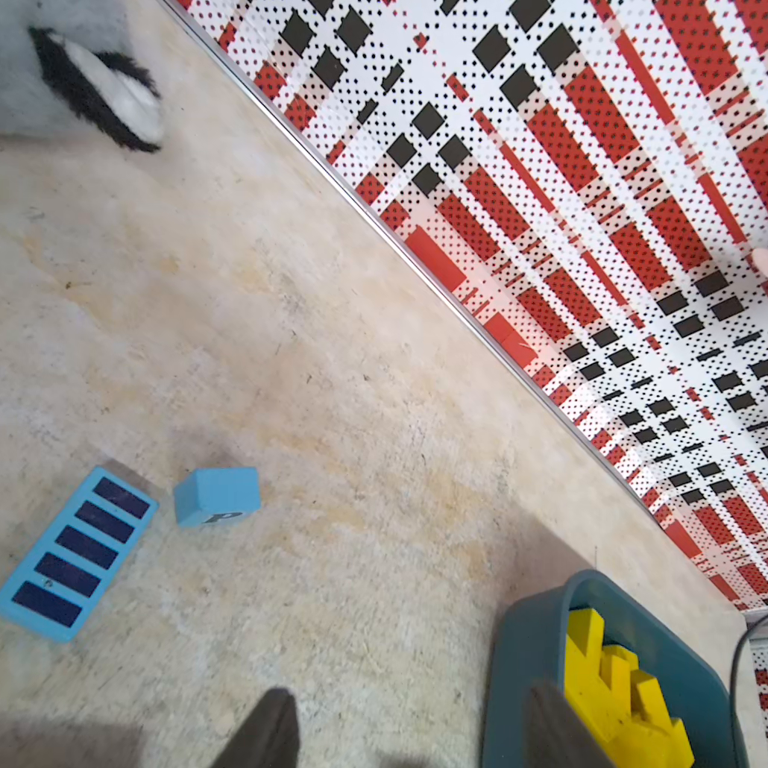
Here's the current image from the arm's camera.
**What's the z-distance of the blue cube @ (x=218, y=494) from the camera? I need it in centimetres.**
22.1 centimetres.

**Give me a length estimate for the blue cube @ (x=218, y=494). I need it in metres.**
0.037 metres.

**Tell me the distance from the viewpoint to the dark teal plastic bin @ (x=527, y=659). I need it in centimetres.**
30.2 centimetres.

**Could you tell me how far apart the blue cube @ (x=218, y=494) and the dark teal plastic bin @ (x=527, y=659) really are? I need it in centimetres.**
20.3 centimetres.

